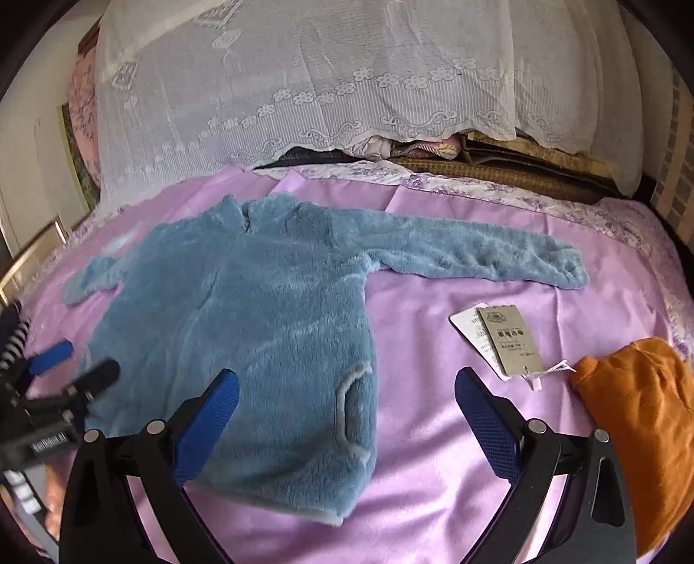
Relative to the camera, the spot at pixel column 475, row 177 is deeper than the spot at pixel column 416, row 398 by 34.0 centimeters.
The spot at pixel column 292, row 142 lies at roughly 61.9 centimeters from the camera.
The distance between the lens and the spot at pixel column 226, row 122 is 58.9 centimeters.
